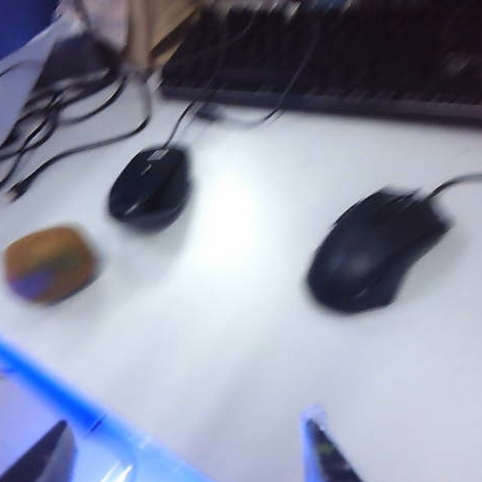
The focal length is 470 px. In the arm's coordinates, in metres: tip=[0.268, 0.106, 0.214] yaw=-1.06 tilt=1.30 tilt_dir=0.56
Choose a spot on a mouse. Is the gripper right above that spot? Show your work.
Mouse: pixel (380, 236)
Where the gripper would land: below the image
Gap right in the image ≈ 0.083 m
Gap up in the image ≈ 0.189 m
Image right, in the arm's axes = (cos(yaw), sin(yaw)) = (cos(-1.06), sin(-1.06)) = (0.489, -0.872)
Image up, in the arm's axes = (-sin(yaw), cos(yaw)) = (0.872, 0.489)
Move = gap right × image right + gap up × image up = 0.083 × (0.489, -0.872) + 0.189 × (0.872, 0.489) = (0.205, 0.020) m
Target = tip + move = (0.268, 0.106) + (0.205, 0.020) = (0.473, 0.126) m
Distance to move = √(0.205² + 0.020²) = 0.206 m
Lined up (within 0.02 m)? 0.206 ≥ 0.02, so no
